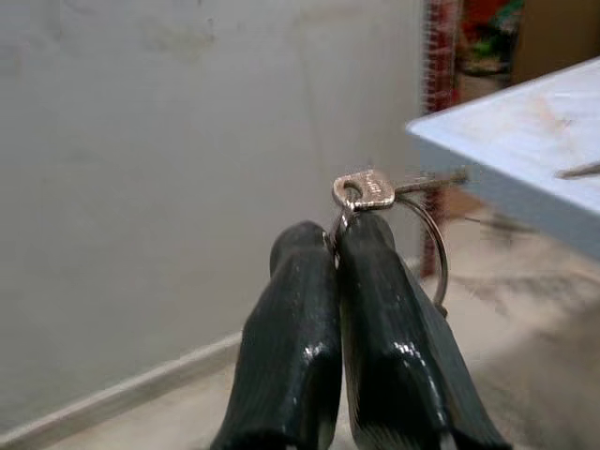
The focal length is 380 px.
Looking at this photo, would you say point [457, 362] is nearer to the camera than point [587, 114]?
Yes.
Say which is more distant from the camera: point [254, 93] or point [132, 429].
Point [132, 429].
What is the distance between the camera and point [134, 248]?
82.2 centimetres.
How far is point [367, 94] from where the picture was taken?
87.4 centimetres.
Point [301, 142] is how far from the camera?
86.4 centimetres.
